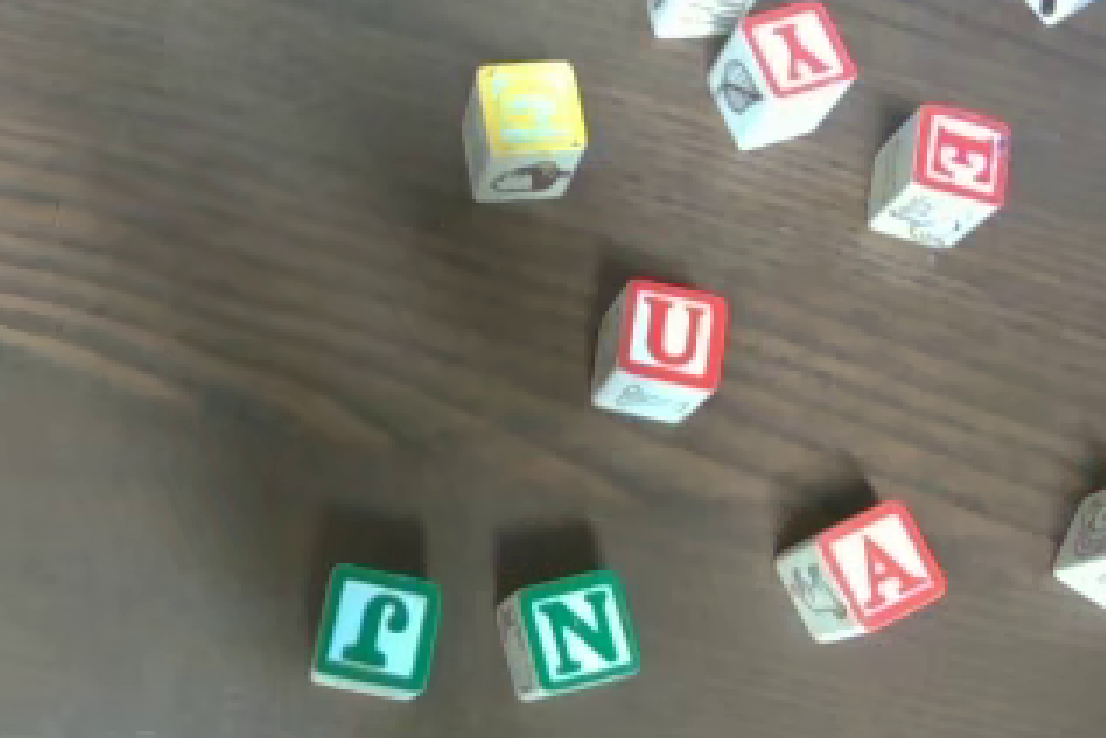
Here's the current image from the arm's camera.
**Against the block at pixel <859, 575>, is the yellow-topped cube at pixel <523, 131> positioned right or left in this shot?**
Left

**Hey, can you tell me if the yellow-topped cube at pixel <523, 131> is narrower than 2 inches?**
Yes

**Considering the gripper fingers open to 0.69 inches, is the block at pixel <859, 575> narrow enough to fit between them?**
No

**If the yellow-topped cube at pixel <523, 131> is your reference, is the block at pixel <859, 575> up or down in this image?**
Down

